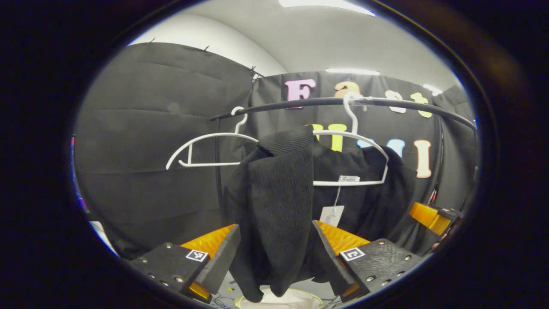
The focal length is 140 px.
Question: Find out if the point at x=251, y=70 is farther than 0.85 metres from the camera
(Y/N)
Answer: Y

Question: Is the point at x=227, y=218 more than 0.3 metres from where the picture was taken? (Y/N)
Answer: N

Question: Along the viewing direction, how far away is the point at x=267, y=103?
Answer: approx. 1.170 metres

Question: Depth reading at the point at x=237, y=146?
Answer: approx. 1.118 metres

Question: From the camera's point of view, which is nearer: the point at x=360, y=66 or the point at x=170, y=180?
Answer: the point at x=170, y=180

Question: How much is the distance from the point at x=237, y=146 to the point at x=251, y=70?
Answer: approx. 0.979 metres

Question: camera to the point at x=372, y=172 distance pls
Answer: approx. 0.254 metres

